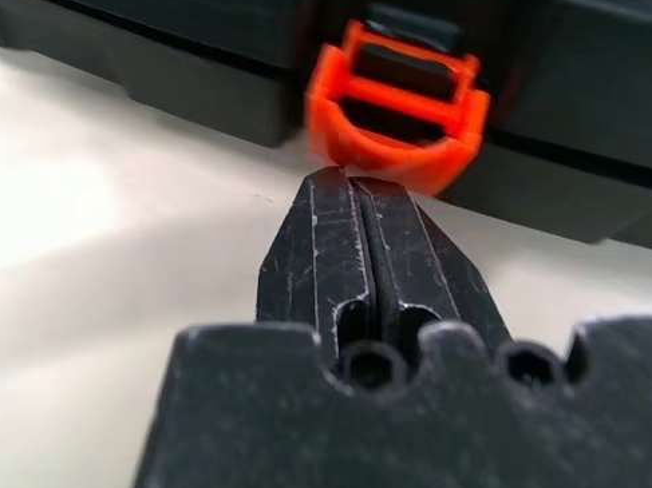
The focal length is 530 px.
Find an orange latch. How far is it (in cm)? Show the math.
Pixel: (422, 165)
Edges: (311, 83), (481, 134)
Size in pixels = √((481 − 311)² + (134 − 83)²) = 177 px
Real size ≈ 2.7 cm
Distance = focal length × real size / size in pixels = 530 × 2.7 / 177 = 8.1 cm
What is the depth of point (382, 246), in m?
0.071
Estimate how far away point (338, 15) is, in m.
0.086
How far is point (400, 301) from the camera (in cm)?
6.1
